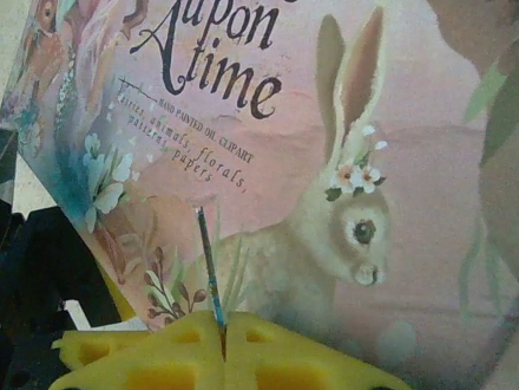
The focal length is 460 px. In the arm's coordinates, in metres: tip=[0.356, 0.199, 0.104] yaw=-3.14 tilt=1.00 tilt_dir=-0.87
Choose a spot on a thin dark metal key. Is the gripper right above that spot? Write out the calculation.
Thin dark metal key: pixel (210, 267)
Going straight down, the gripper lands at: (259, 332)
Offset right in the picture ~ -0.014 m
Offset up in the picture ~ 0.014 m
Picture right, in the arm's axes = (cos(yaw), sin(yaw)) = (cos(-3.14), sin(-3.14)) = (-1.000, -0.002)
Picture up, in the arm's axes = (-sin(yaw), cos(yaw)) = (0.002, -1.000)
Move = offset right * picture right + offset up * picture up = -0.014 * (-1.000, -0.002) + 0.014 * (0.002, -1.000) = (0.014, -0.014) m
Goal = tip + move = (0.356, 0.199) + (0.014, -0.014) = (0.370, 0.185) m
Length of the move = sqrt(0.014**2 + (-0.014)**2) = 0.01980 m
Lined up (within 0.02 m)? 0.01980 < 0.02, so yes
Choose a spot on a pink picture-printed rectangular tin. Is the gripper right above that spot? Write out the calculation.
Pink picture-printed rectangular tin: pixel (406, 114)
Going straight down, the gripper lands at: (259, 332)
Offset right in the picture ~ 0.036 m
Offset up in the picture ~ 0.040 m
Picture right, in the arm's axes = (cos(yaw), sin(yaw)) = (cos(-3.14), sin(-3.14)) = (-1.000, -0.002)
Picture up, in the arm's axes = (-sin(yaw), cos(yaw)) = (0.002, -1.000)
Move = offset right * picture right + offset up * picture up = 0.036 * (-1.000, -0.002) + 0.040 * (0.002, -1.000) = (-0.036, -0.040) m
Goal = tip + move = (0.356, 0.199) + (-0.036, -0.040) = (0.320, 0.159) m
Length of the move = sqrt((-0.036)**2 + (-0.040)**2) = 0.054 m
Lined up (within 0.02 m)? 0.054 >= 0.02, so no
